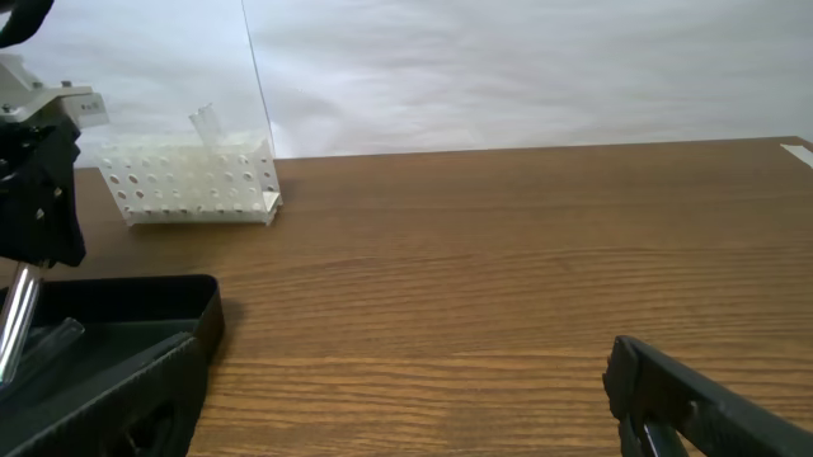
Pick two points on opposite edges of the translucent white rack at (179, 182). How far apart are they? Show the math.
Physical size ≈ 18.6 cm
Opposite edges: (98, 165), (272, 164)
Size in the image = sqrt((272 - 98)^2 + (165 - 164)^2) = 174 px
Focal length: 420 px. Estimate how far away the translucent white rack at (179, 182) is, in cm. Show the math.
Depth = focal length * physical size / size in the image = 420 * 18.6 / 174 = 44.9 cm
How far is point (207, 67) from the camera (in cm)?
56.7
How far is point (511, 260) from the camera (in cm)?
39.5
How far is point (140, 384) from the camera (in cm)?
7.8
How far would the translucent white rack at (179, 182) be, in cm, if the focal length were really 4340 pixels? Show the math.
Depth = focal length * physical size / size in the image = 4340 * 18.6 / 174 = 463.9 cm
